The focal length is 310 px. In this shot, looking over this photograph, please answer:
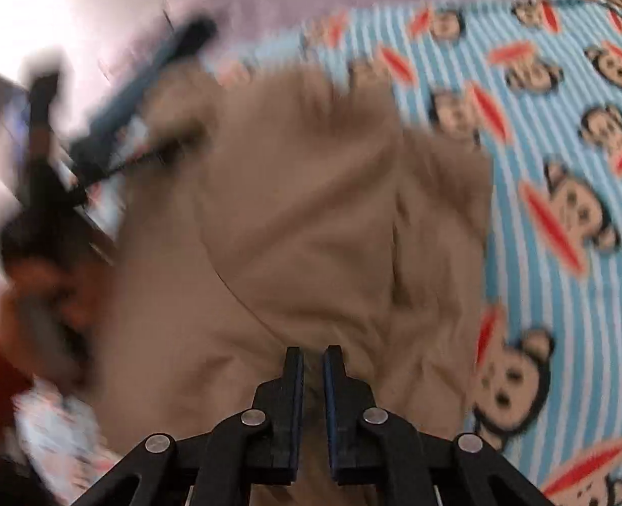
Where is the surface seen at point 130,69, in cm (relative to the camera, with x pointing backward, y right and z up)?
(-79.1, -61.1, 64.4)

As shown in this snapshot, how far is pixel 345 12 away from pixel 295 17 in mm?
107

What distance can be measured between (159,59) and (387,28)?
561mm

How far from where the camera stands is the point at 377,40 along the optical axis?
0.33 metres

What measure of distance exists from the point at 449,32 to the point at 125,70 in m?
1.03

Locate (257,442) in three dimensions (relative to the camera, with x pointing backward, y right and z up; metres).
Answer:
(-0.065, -0.013, -0.046)

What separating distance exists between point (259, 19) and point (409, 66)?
1.324 ft

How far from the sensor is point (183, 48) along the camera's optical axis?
21.71 inches

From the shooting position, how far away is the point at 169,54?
0.55 m

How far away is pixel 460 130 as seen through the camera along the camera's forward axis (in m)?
0.23

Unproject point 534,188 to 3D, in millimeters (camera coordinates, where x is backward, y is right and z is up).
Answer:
(-183, 165, 51)

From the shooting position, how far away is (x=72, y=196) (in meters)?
0.19

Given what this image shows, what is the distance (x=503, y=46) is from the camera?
9.39 inches

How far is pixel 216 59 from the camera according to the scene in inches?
19.48

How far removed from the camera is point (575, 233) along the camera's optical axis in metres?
0.16

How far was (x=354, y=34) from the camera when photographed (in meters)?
0.35
